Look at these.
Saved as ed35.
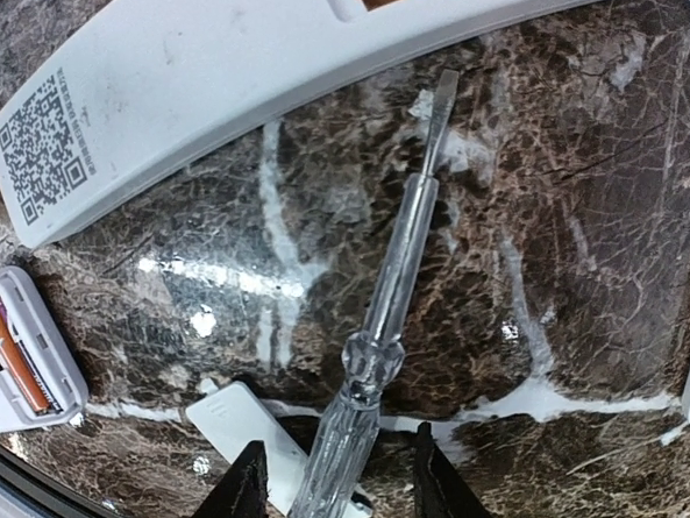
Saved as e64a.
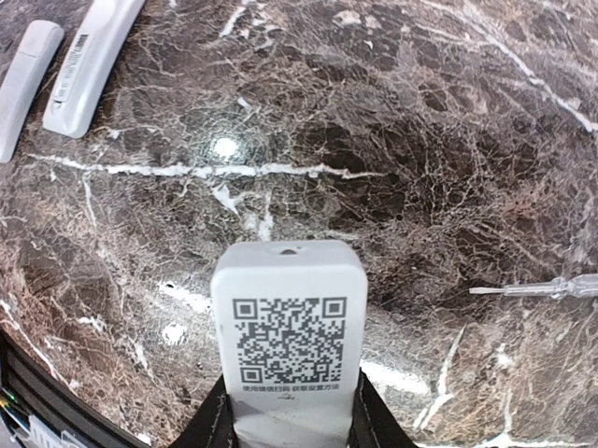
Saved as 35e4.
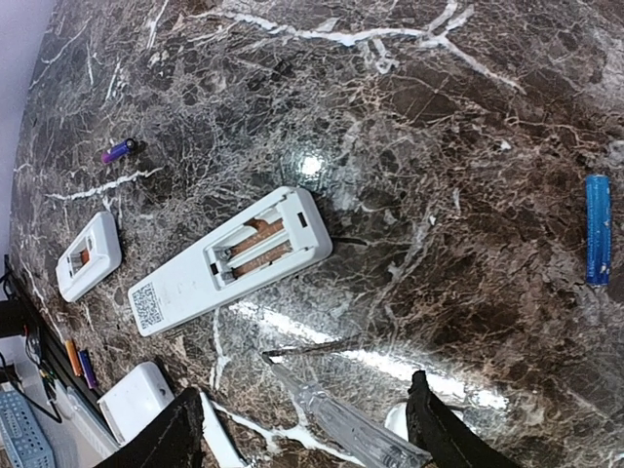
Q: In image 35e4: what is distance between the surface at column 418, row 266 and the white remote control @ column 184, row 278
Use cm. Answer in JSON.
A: {"result_cm": 12.2}
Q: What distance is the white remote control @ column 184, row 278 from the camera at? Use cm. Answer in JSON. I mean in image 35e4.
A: {"result_cm": 17.7}
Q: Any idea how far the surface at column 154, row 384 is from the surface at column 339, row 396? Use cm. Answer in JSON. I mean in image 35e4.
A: {"result_cm": 14.2}
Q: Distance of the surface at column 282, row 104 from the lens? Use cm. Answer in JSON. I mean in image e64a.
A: {"result_cm": 17.0}
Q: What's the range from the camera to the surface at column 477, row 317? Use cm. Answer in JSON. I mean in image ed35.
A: {"result_cm": 8.6}
